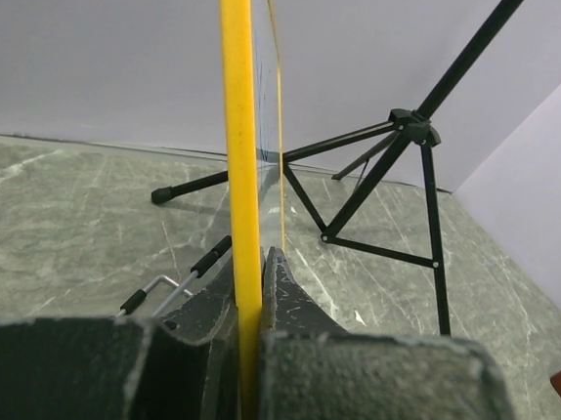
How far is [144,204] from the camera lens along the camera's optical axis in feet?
1.511

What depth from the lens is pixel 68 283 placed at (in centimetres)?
34.2

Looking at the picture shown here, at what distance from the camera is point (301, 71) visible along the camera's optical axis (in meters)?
0.596

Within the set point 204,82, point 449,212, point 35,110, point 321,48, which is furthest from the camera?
point 449,212

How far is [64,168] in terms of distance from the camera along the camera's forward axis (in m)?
0.440

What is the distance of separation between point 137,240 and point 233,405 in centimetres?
37.2

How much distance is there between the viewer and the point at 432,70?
70.7 centimetres

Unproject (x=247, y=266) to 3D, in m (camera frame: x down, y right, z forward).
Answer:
(0.013, -0.008, 0.088)

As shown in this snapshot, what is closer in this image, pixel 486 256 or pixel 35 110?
pixel 35 110

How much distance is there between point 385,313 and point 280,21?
430 millimetres

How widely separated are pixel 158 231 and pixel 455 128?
2.348 ft

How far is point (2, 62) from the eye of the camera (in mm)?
401

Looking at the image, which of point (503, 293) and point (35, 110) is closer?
point (35, 110)

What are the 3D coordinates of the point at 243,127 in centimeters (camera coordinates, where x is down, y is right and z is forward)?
(-1.7, -0.8, 7.9)

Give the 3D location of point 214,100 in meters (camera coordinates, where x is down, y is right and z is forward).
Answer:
(-0.160, -0.096, 0.554)

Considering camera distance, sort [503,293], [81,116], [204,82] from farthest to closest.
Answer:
[503,293] → [204,82] → [81,116]

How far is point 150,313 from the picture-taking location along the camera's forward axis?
1.181ft

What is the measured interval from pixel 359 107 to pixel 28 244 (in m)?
0.561

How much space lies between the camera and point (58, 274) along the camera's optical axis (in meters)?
0.343

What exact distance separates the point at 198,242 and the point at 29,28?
0.288 metres

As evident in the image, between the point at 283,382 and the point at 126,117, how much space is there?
540mm

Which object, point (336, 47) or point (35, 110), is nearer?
point (35, 110)

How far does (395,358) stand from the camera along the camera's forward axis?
32 mm
